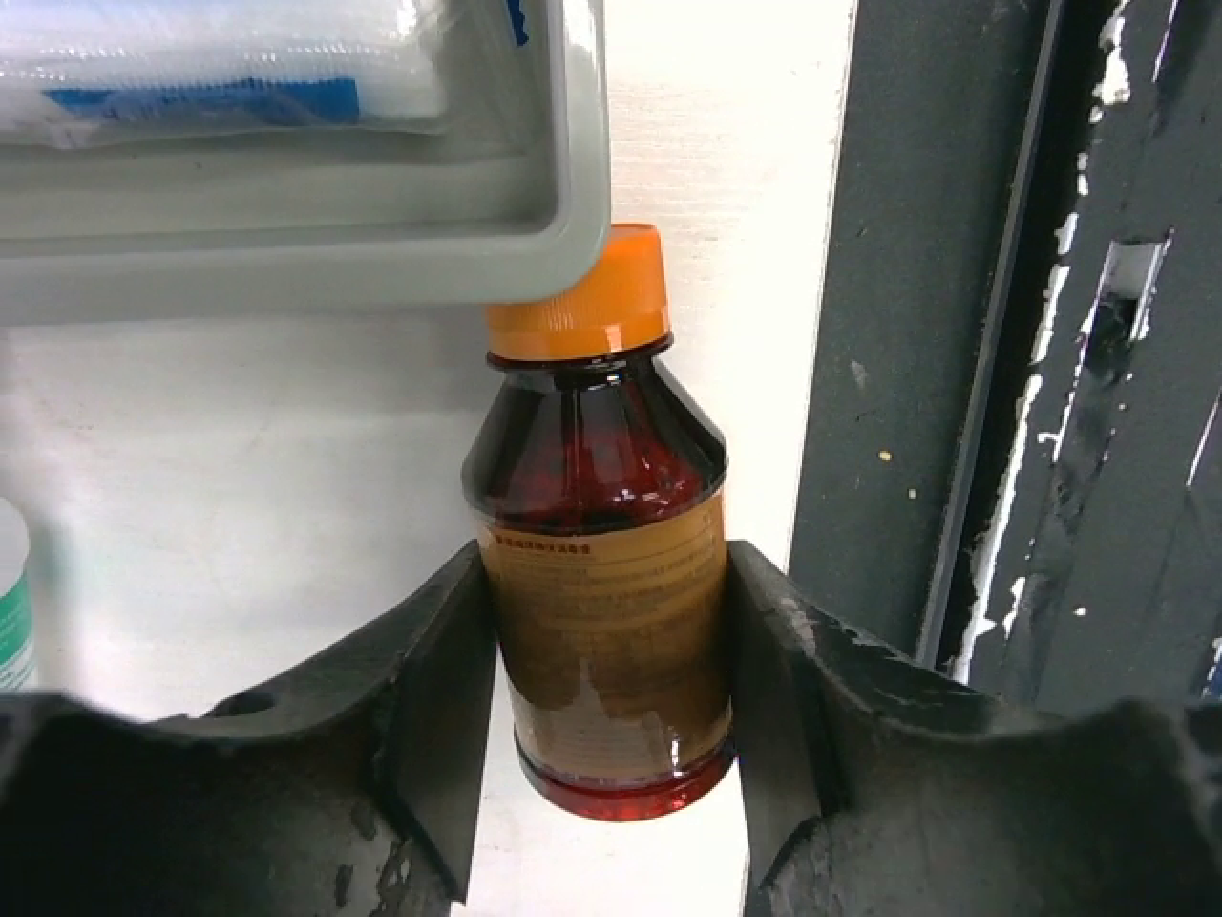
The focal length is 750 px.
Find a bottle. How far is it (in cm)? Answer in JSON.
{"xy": [596, 463], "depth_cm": 10.9}
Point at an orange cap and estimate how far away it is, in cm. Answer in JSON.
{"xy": [613, 314], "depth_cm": 10.6}
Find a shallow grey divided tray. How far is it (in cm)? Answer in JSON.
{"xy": [371, 237], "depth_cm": 10.1}
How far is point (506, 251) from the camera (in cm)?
9.6
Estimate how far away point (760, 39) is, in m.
0.123
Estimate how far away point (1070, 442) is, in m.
0.150
